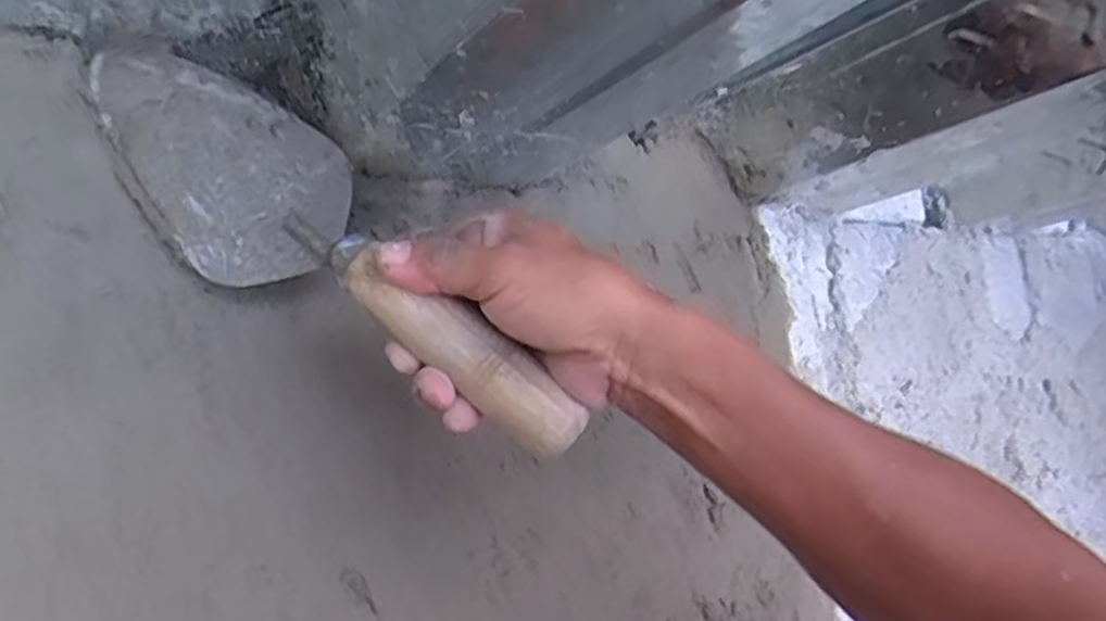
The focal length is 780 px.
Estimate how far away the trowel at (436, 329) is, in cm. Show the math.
Edge pixels: (88, 85), (589, 418)
Actual size ≈ 27.8 cm
Size in pixels = √((589 - 88)² + (418 - 85)²) = 602 px
Depth = focal length · actual size / size in pixels = 780 · 27.8 / 602 = 36.0 cm
